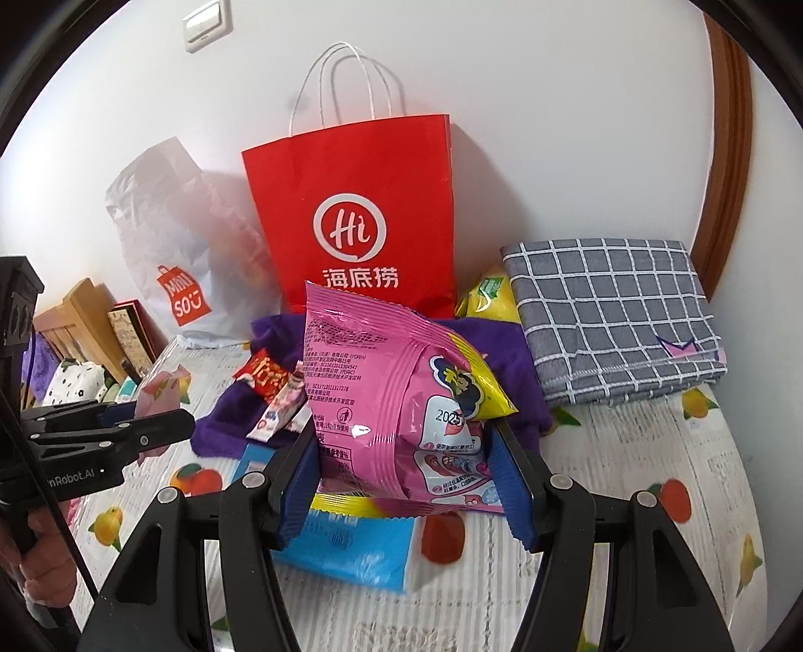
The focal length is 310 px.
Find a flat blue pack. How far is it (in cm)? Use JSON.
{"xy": [351, 547], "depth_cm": 16.8}
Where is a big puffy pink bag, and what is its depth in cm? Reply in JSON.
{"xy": [396, 401], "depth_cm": 9.6}
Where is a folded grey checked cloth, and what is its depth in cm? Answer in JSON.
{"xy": [612, 315], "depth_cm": 33.9}
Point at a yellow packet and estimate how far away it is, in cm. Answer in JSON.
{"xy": [489, 296], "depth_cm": 38.5}
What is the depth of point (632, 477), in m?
0.225
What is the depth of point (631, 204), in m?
0.348
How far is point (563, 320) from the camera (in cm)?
33.5
